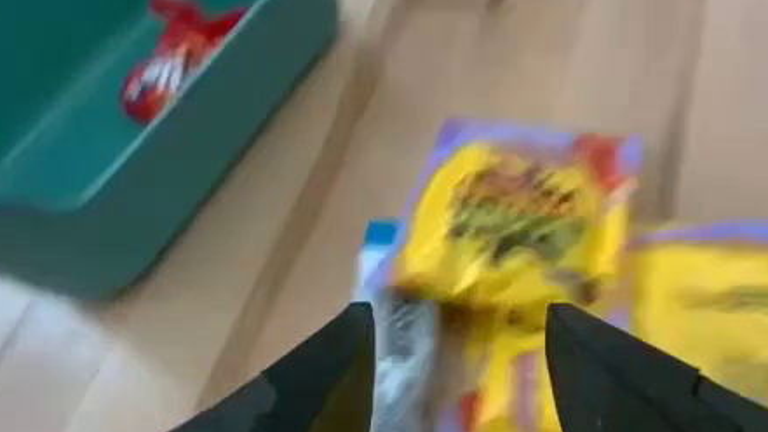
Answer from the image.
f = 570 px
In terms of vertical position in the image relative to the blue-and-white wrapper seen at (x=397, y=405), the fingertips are further up.
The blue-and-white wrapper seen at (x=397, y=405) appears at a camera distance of 15.6 centimeters.
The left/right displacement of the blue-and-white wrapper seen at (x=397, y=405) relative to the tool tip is 1.4 centimeters to the left.
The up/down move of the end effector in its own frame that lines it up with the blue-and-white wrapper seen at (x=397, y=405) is 4.4 centimeters down.
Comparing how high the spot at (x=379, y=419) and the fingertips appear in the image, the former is lower.
